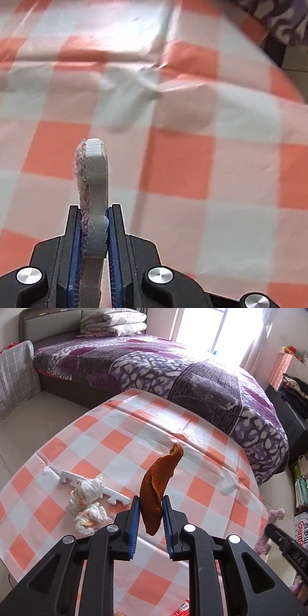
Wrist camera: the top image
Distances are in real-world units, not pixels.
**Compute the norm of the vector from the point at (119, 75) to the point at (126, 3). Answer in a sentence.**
Measured in 3D, the distance from the point at (119, 75) to the point at (126, 3) is 4.9 inches.

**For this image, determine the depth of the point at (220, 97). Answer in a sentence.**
Judging by eye, the point at (220, 97) is 11.0 inches from the camera.

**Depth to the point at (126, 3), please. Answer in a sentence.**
The point at (126, 3) appears at a camera distance of 14.0 inches.

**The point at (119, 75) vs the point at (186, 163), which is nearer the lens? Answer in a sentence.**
Between the point at (119, 75) and the point at (186, 163), the one that comes first in depth is the point at (186, 163).

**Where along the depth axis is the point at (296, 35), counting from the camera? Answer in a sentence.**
The point at (296, 35) has a depth from the camera of 15.5 inches.

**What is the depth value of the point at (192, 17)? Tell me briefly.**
The scene depth at the point at (192, 17) is 13.3 inches.

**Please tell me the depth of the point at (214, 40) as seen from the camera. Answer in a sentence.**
The z-distance from the camera to the point at (214, 40) is 12.7 inches.

